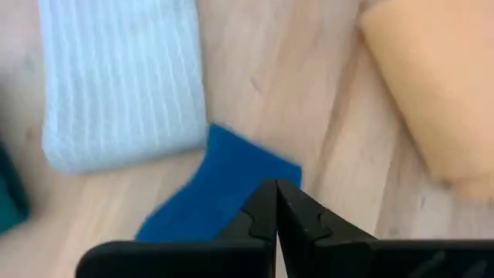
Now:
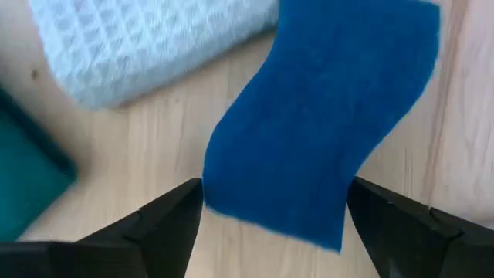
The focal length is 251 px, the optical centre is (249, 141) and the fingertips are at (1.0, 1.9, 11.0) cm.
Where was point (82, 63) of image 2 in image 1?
[65, 144]
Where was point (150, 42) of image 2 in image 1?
[116, 142]
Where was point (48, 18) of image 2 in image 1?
[53, 111]
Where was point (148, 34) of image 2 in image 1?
[116, 136]
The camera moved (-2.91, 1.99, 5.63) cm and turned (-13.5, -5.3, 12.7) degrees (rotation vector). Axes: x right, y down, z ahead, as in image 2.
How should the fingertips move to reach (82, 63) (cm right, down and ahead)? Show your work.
In image 1: (65, 144)
Lens distortion: small
With the camera's turn undone = (65, 144) rotated by (13.5, 5.3, -12.7) degrees = (96, 122)
Parallax in y = 122 − 63 = 59 px
Pixels from centre = 122 − 141 = -19 px
Depth = (focal length × move down − pixels from centre × move ahead) / parallax = (251 × 1.99 − (-19) × 5.63) / 59 = (499.49 − (-106.97)) / 59 = 606.46 / 59 = 10.3 cm
Right of the camera = (x − centre x) × depth / focal length = (82 − 249) × 10.3 / 251 = -6.9 cm
Down from the camera = (y − centre y) × depth / focal length = (63 − 141) × 10.3 / 251 = -3.2 cm
Offset = (right, down, depth) − fingertips = (-6.9, -3.2, 10.3) − (1.0, 1.9, 11.0) = (-7.9, -5.1, -0.7) cm
Between the fingers? no
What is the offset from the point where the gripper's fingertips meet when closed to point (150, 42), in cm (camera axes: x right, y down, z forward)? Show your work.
In image 1: (116, 142)
Lens distortion: small
With the camera's turn undone = (116, 142) rotated by (13.5, 5.3, -12.7) degrees = (140, 110)
Parallax in y = 110 − 42 = 68 px
Pixels from centre = 110 − 141 = -31 px
Depth = (focal length × move down − pixels from centre × move ahead) / parallax = (251 × 1.99 − (-31) × 5.63) / 68 = (499.49 − (-174.53)) / 68 = 674.02 / 68 = 9.9 cm
Right of the camera = (x − centre x) × depth / focal length = (150 − 249) × 9.9 / 251 = -3.9 cm
Down from the camera = (y − centre y) × depth / focal length = (42 − 141) × 9.9 / 251 = -3.9 cm
Offset = (right, down, depth) − fingertips = (-3.9, -3.9, 9.9) − (1.0, 1.9, 11.0) = (-4.9, -5.8, -1.1) cm
Between the fingers? no
